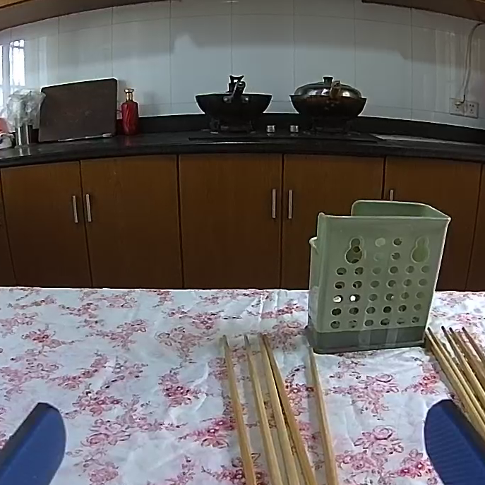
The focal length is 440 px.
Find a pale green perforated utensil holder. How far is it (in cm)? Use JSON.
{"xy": [378, 279], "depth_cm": 41.1}
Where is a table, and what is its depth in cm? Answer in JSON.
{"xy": [108, 378], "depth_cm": 39.0}
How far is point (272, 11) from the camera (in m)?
1.788
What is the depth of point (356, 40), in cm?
182.9
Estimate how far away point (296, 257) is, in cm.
165.0
